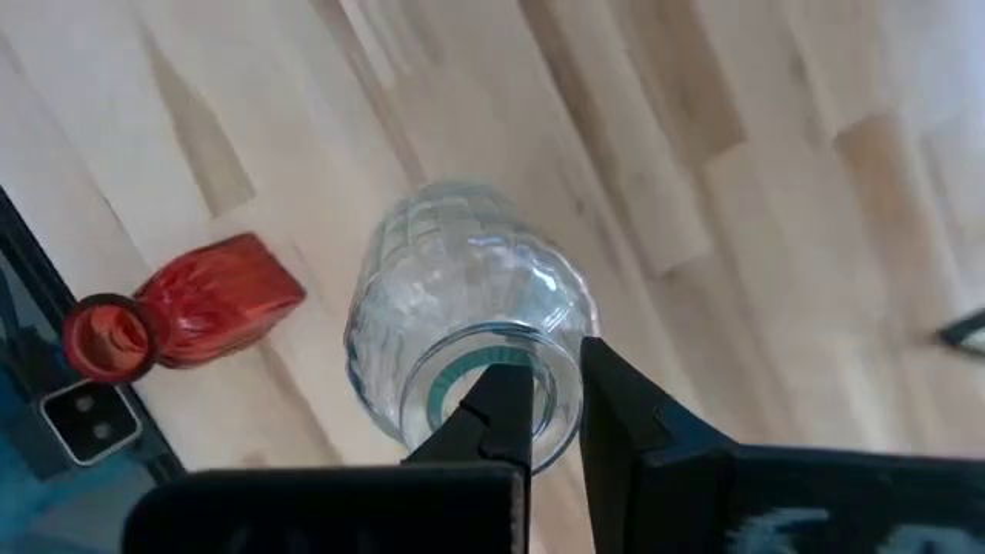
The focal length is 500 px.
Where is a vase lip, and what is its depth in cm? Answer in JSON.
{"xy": [108, 299], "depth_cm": 19.7}
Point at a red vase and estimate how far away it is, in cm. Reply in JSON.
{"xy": [217, 297], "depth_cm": 24.2}
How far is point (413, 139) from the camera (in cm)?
28.6
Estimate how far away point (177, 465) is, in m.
0.320
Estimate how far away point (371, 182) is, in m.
0.290
